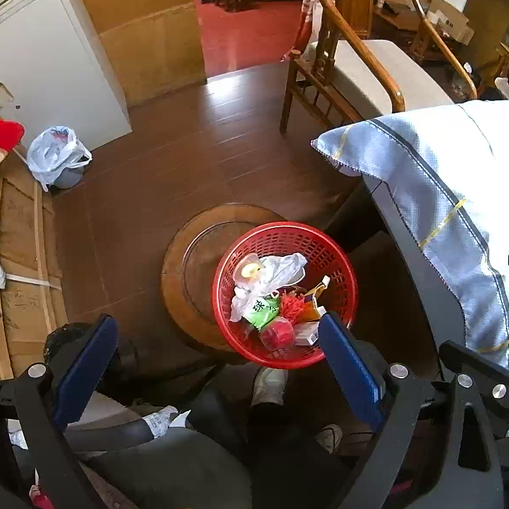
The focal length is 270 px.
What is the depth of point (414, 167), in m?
0.20
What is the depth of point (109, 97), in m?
0.95
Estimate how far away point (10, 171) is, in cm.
75.8
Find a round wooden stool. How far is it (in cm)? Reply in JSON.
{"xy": [195, 253], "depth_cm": 56.5}
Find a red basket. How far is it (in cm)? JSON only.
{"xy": [278, 238], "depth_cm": 40.7}
